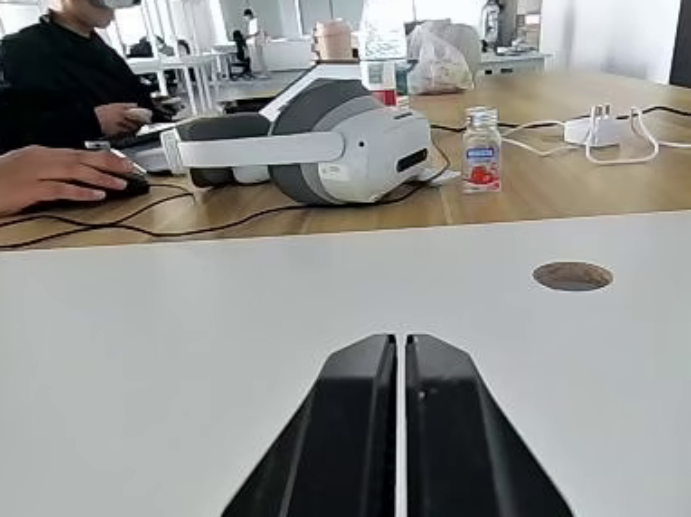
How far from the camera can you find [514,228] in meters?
0.45

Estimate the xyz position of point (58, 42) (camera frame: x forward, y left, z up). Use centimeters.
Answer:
(158.7, 72.1, 54.2)

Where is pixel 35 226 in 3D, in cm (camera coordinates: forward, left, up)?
(60.8, 30.9, 2.8)

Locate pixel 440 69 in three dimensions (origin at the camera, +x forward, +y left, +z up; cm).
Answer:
(150.8, -25.7, 49.9)

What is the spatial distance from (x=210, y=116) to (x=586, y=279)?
408 mm

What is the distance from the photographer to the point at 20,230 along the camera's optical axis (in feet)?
1.99

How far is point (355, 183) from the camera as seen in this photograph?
20.98 inches

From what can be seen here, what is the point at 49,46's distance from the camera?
1.57 metres

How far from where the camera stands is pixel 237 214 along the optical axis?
582 mm

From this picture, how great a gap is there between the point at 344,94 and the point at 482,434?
53.6 cm

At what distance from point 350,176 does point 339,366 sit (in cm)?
45.9

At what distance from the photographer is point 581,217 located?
1.509 ft

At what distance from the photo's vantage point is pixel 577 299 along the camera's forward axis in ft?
1.07

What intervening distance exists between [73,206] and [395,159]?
0.38m

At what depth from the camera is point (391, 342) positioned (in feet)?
0.29

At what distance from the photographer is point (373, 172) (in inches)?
20.98

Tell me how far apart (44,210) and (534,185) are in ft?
1.78

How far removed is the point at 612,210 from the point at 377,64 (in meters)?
0.41
